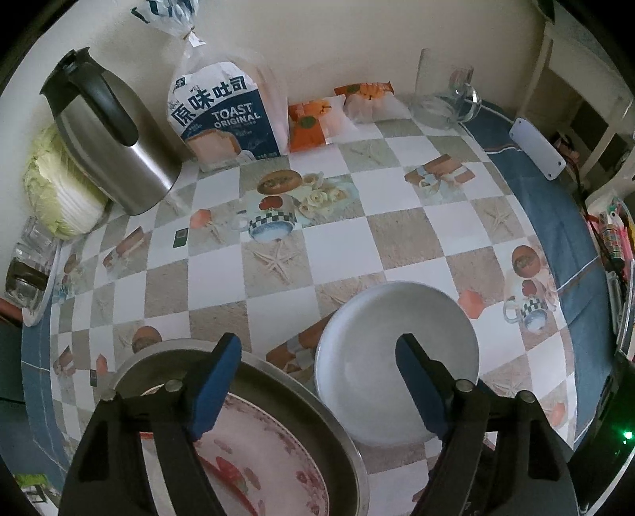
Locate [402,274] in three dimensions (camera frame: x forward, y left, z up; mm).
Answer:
(221, -81, -1)

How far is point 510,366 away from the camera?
173mm

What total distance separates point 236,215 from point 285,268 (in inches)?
3.60

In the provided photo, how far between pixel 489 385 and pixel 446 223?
0.17 metres

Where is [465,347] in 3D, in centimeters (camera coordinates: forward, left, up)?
(14.5, -10.6, -5.3)

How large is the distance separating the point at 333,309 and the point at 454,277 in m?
0.12

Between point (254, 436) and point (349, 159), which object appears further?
point (349, 159)

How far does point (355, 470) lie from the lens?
0.12 metres

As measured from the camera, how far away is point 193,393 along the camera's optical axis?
0.229 ft

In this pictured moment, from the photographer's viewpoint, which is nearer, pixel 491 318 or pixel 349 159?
pixel 491 318

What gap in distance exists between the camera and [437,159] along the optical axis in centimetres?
26.9

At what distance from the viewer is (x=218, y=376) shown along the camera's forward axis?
8.5 centimetres

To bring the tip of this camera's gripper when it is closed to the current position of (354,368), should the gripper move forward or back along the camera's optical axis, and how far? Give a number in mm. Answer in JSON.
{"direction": "forward", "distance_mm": 37}

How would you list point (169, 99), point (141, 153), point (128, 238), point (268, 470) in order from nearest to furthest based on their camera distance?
1. point (268, 470)
2. point (169, 99)
3. point (141, 153)
4. point (128, 238)

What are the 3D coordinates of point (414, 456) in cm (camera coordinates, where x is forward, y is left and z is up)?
(15.9, -8.7, -16.3)

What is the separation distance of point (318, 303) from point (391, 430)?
0.13m

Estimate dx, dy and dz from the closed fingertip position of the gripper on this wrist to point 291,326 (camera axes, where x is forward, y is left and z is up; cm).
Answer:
(8.4, 2.2, -1.3)

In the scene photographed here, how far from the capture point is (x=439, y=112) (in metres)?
0.28

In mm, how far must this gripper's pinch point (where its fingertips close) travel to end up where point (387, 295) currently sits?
64

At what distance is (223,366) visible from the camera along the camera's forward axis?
9.2 cm

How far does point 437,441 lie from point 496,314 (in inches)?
5.34

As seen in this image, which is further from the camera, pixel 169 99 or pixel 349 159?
pixel 349 159

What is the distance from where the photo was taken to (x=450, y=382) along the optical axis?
71 millimetres

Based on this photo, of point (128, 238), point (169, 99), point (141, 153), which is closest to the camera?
point (169, 99)

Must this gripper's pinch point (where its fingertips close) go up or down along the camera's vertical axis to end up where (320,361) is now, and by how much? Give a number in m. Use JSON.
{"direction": "down", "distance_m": 0.022}

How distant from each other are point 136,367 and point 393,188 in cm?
31.2

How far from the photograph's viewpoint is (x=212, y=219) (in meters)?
0.27
